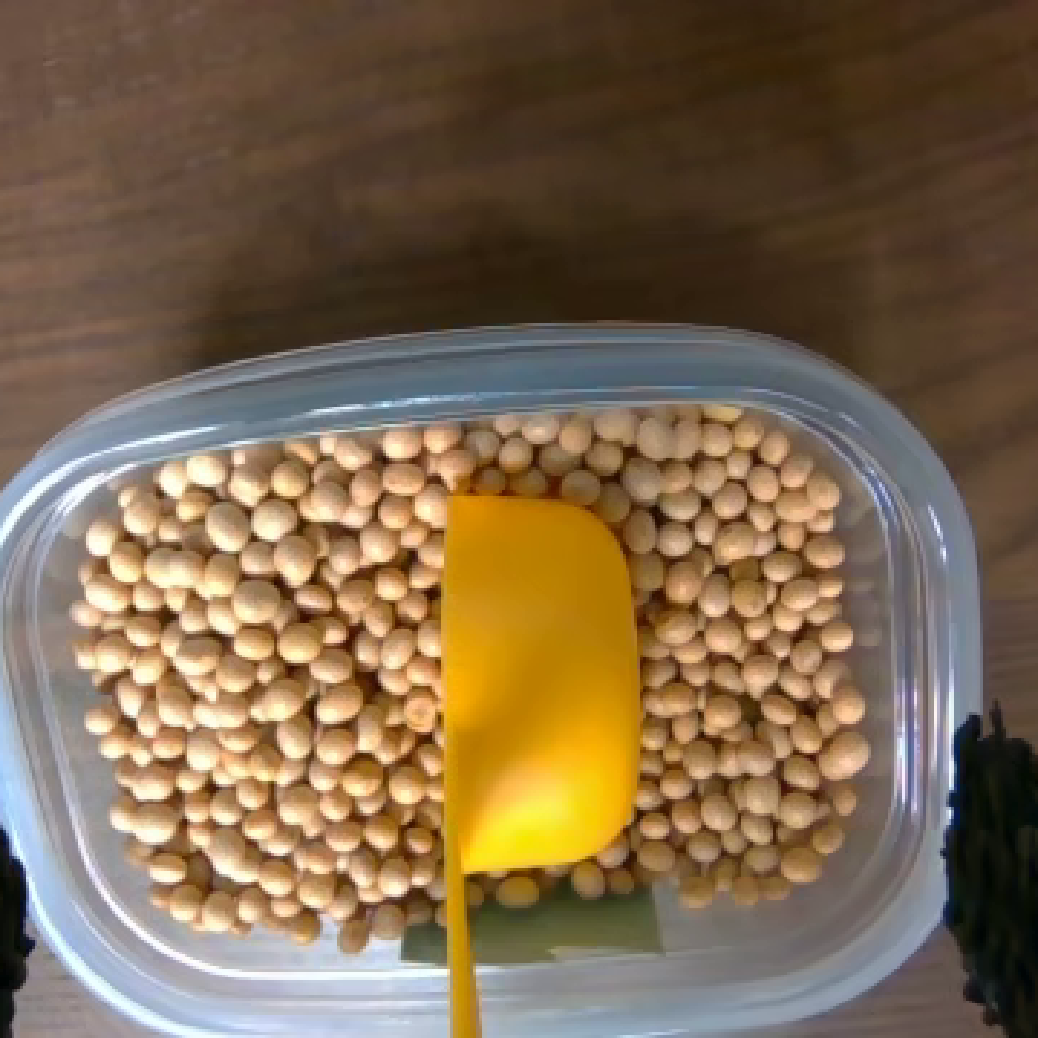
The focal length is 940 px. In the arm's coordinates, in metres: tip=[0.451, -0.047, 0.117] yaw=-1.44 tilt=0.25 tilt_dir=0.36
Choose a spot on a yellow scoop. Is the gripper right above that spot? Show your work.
Yellow scoop: pixel (537, 679)
Spot straight below the gripper: (470, 673)
Error right in the image ≈ 0.011 m
Error up in the image ≈ -0.001 m
Image right, in the arm's axes = (cos(yaw), sin(yaw)) = (cos(-1.44), sin(-1.44)) = (0.130, -0.991)
Image up, in the arm's axes = (-sin(yaw), cos(yaw)) = (0.991, 0.130)
Move = error right * image right + error up * image up = 0.011 * (0.130, -0.991) + (-0.001) * (0.991, 0.130) = (0.000, -0.011) m
New position = tip + move = (0.451, -0.047) + (0.000, -0.011) = (0.451, -0.058) m
Distance to move = sqrt(0.000^2 + (-0.011)^2) = 0.011 m
Lined up (within 0.02 m)? 0.011 < 0.02, so yes
